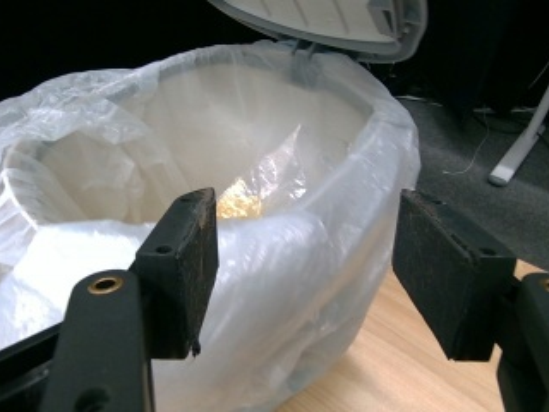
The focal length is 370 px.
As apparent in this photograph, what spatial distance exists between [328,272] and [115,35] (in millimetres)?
866

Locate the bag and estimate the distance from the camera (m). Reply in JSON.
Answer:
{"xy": [244, 201], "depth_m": 0.295}

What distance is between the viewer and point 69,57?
0.782m

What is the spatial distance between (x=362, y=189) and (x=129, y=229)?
0.334 feet

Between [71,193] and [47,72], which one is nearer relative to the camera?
[71,193]

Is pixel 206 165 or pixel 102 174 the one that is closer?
pixel 102 174

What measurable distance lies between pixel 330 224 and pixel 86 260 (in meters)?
0.094

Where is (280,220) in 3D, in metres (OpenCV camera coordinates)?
(0.002, 0.006, 0.148)

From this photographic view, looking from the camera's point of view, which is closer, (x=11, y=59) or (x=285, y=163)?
(x=285, y=163)

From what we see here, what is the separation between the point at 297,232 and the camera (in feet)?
0.476

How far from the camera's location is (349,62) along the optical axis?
250 millimetres

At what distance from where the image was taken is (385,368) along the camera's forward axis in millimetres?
346

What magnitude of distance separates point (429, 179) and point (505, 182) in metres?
0.256

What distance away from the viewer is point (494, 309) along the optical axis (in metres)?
0.073

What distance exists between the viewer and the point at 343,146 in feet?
0.862

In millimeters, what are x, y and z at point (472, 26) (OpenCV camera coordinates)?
(713, -646, 1330)

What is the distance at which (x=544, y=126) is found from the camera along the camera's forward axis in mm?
1566

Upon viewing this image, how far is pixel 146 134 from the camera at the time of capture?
10.19 inches
